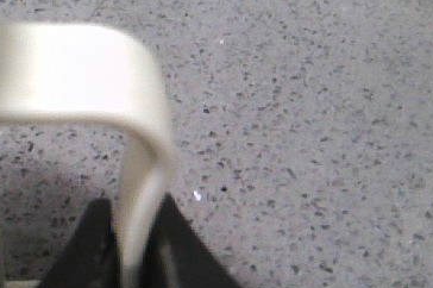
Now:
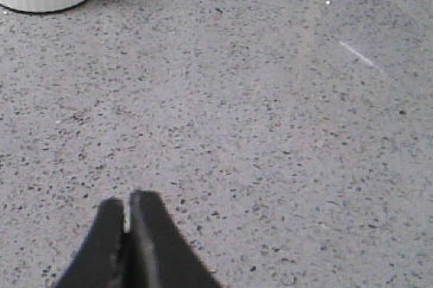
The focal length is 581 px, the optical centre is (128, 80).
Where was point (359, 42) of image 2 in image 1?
out of view
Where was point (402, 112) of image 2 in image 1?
out of view
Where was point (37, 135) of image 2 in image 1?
out of view
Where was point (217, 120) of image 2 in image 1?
out of view
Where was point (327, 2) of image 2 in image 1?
out of view
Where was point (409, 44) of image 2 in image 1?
out of view
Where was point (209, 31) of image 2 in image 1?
out of view
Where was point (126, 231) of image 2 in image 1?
on the gripper
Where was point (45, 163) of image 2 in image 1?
out of view
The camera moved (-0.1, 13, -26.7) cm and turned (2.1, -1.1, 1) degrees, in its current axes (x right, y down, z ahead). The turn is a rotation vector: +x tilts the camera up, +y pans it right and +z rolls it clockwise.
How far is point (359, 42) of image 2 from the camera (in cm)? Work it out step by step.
Same point in image 1: out of view, so can't triangulate
Estimated depth ≈ 34.6 cm
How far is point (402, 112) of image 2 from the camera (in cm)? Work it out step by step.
Same point in image 1: out of view, so can't triangulate
Estimated depth ≈ 29.7 cm
